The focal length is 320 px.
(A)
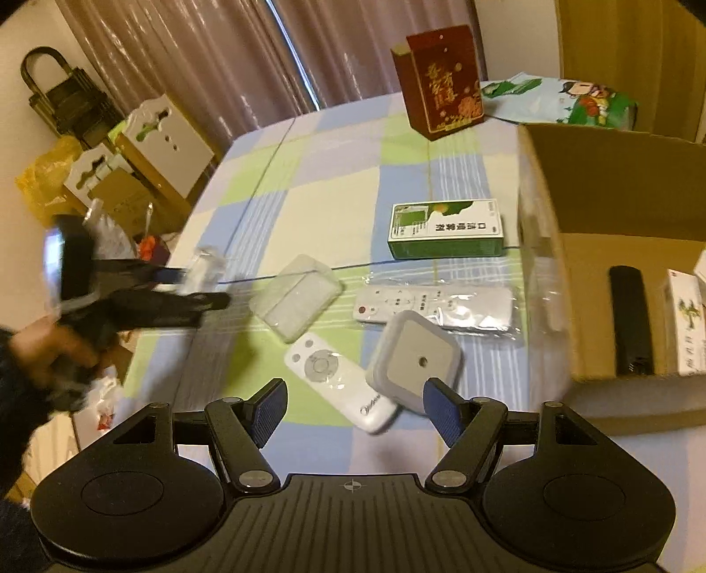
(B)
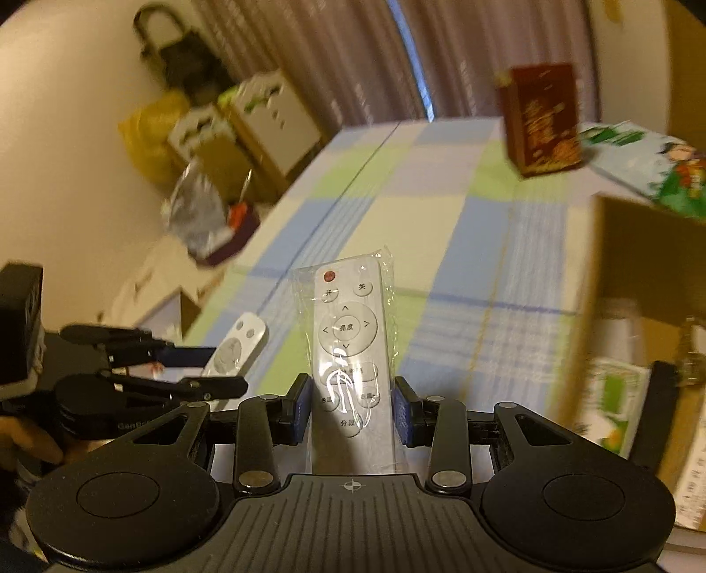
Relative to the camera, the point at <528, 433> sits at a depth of 8 centimetres.
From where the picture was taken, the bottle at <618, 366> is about 15 centimetres away.
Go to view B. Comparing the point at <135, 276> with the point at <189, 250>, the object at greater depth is the point at <135, 276>.
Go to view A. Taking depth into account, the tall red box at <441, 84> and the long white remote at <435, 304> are 32 centimetres apart.
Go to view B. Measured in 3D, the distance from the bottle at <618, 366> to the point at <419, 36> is 149 centimetres.
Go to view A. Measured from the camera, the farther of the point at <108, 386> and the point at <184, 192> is the point at <184, 192>.
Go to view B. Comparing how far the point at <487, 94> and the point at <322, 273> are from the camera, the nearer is the point at <322, 273>.
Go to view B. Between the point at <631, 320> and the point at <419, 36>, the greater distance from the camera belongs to the point at <419, 36>.
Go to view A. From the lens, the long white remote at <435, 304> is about 28 centimetres away.
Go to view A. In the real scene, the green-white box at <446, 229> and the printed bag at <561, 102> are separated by 31 centimetres, point to point.
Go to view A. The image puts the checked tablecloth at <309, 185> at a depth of 46 centimetres.
